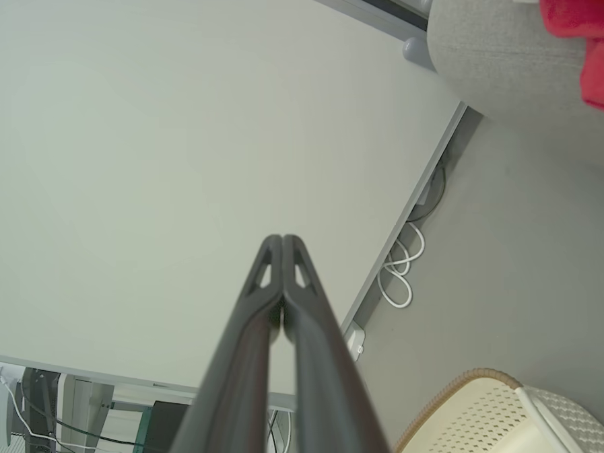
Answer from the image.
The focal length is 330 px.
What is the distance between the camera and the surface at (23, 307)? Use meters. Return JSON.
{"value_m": 0.697}
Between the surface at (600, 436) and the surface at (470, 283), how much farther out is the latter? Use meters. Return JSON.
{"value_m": 0.303}
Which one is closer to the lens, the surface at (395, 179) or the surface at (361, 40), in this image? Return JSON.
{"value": "surface at (361, 40)"}
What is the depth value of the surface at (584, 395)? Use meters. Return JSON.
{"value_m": 0.420}
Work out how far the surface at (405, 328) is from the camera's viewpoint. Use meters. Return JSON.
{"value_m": 0.771}
